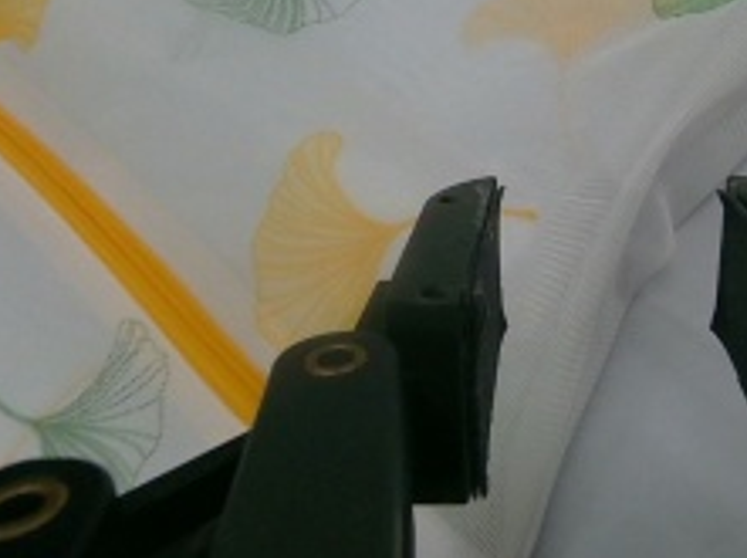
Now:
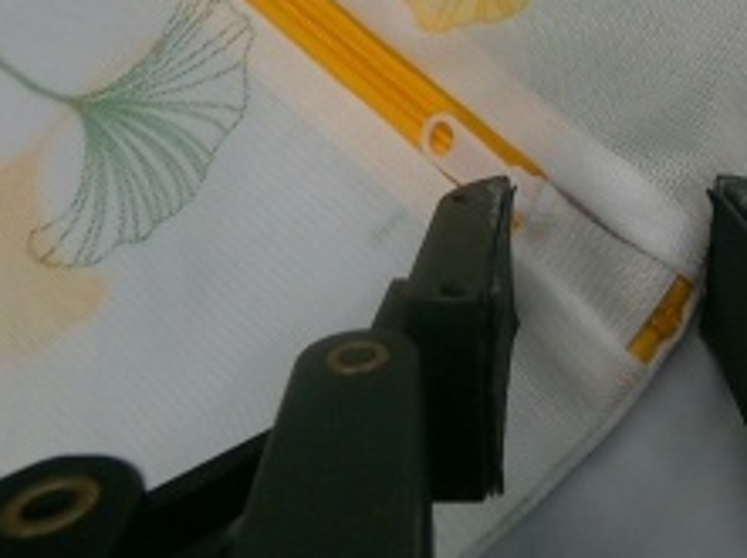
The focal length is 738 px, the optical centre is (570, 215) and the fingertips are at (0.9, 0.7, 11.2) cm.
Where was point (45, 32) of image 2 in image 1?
[17, 360]
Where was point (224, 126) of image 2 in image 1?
[144, 453]
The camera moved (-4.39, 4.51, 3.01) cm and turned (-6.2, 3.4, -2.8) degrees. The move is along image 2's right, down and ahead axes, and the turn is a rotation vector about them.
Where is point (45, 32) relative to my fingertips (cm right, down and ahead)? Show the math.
Match in image 1: (17, 360)
Lens distortion: small
With the camera's turn undone = (17, 360) rotated by (6.2, -3.4, 2.8) degrees = (-51, 254)
Disparity in y = 254 - 32 = 222 px
Pixels from centre = 254 - 215 = 39 px
Depth = (focal length × move down - pixels from centre × move ahead) / disparity = (738 × 4.51 - 39 × 3.01) / 222 = (3328.38 - 117.39) / 222 = 3210.99 / 222 = 14.5 cm
Right of the camera = (x - centre x) × depth / focal length = (45 - 570) × 14.5 / 738 = -10.3 cm
Down from the camera = (y - centre y) × depth / focal length = (32 - 215) × 14.5 / 738 = -3.6 cm
Offset = (right, down, depth) - fingertips = (-10.3, -3.6, 14.5) - (0.9, 0.7, 11.2) = (-11.2, -4.3, 3.3) cm
Between the fingers? no
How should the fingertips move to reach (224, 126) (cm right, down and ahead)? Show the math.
Match in image 1: (144, 453)
Lens distortion: small
With the camera's turn undone = (144, 453) rotated by (6.2, -3.4, 2.8) degrees = (87, 352)
Disparity in y = 352 - 126 = 226 px
Pixels from centre = 352 - 215 = 137 px
Depth = (focal length × move down - pixels from centre × move ahead) / disparity = (738 × 4.51 - 137 × 3.01) / 226 = (3328.38 - 412.37) / 226 = 2916.01 / 226 = 12.9 cm
Right of the camera = (x - centre x) × depth / focal length = (224 - 570) × 12.9 / 738 = -6.0 cm
Down from the camera = (y - centre y) × depth / focal length = (126 - 215) × 12.9 / 738 = -1.6 cm
Offset = (right, down, depth) - fingertips = (-6.0, -1.6, 12.9) - (0.9, 0.7, 11.2) = (-6.9, -2.3, 1.7) cm
Between the fingers? no
